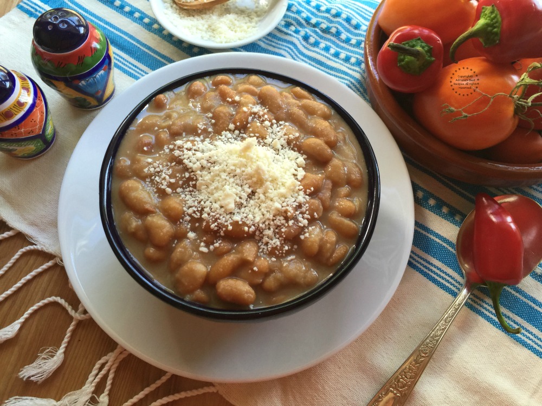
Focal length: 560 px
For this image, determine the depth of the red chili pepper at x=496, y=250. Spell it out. Thirty-three centimetres.
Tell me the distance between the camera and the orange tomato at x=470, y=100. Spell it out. Thirty-four centimetres.
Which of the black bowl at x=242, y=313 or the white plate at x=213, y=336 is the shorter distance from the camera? The black bowl.
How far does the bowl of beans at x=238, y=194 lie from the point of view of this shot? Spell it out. Thirty centimetres.
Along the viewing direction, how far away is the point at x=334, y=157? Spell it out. Thirty-two centimetres.
